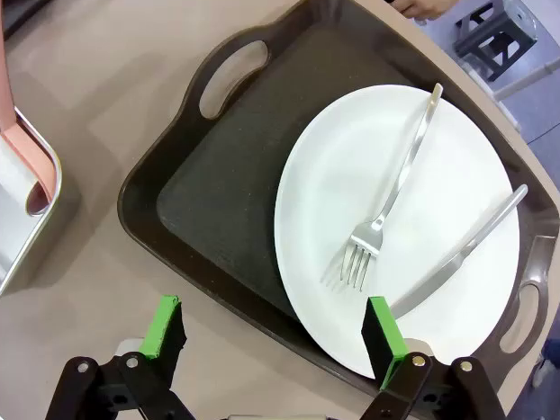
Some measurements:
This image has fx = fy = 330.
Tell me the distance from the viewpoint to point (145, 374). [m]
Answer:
roughly 0.080 meters
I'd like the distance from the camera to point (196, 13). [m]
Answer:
roughly 0.263 meters
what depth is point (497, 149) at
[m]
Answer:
roughly 0.296 meters
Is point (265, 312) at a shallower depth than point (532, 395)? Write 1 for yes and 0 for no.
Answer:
1
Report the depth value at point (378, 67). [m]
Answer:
roughly 0.287 meters
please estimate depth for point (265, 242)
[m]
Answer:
roughly 0.244 meters
